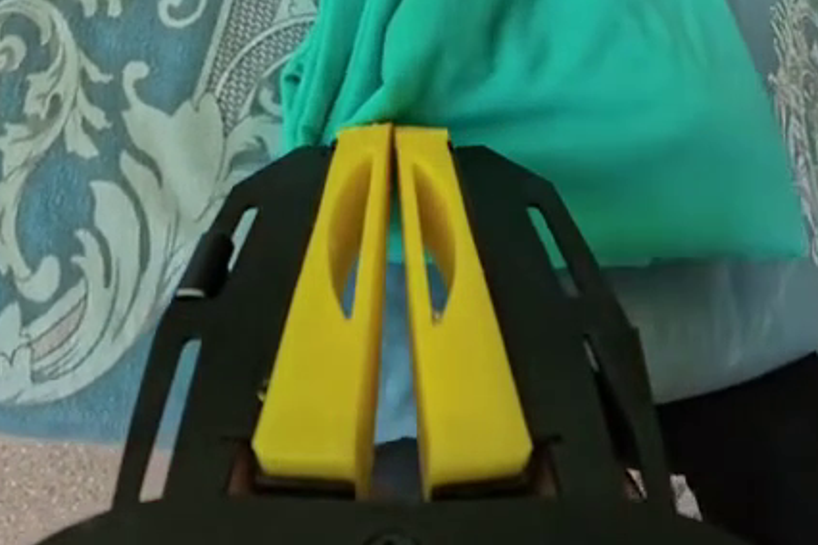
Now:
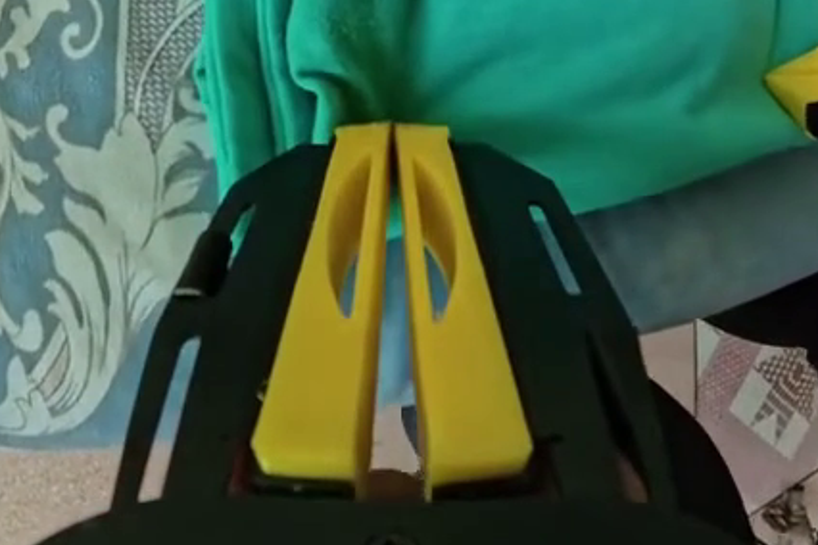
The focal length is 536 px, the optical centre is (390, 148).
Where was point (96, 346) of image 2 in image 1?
[118, 311]
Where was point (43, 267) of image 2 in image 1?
[79, 214]
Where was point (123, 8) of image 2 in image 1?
[228, 0]
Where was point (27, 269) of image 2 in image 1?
[60, 212]
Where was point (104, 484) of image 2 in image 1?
out of view
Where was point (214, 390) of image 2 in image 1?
on the gripper
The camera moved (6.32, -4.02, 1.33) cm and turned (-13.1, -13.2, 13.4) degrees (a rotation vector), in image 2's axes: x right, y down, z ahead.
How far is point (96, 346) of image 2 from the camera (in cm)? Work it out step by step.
Match in image 1: (118, 311)
Lens distortion: too large to triangulate
Estimated depth ≈ 16.3 cm
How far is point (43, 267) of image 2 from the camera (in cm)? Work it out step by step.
Match in image 1: (79, 214)
Lens distortion: too large to triangulate
Estimated depth ≈ 16.3 cm
